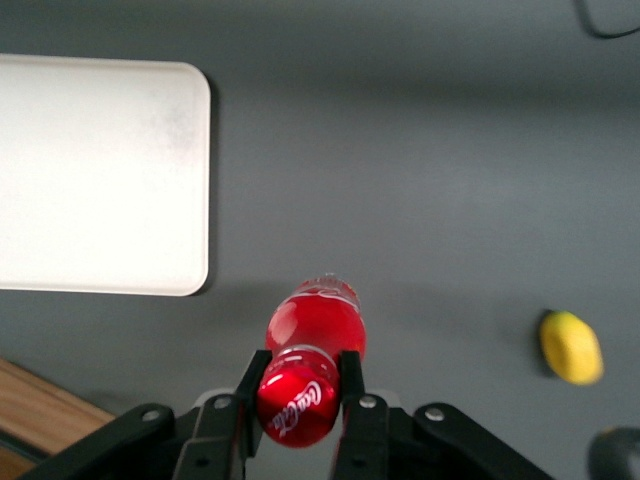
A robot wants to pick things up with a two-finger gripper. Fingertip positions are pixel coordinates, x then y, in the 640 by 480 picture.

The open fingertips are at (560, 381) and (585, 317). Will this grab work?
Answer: Yes

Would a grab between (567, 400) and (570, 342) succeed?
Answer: No

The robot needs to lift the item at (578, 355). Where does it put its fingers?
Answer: [[535, 353], [598, 342]]

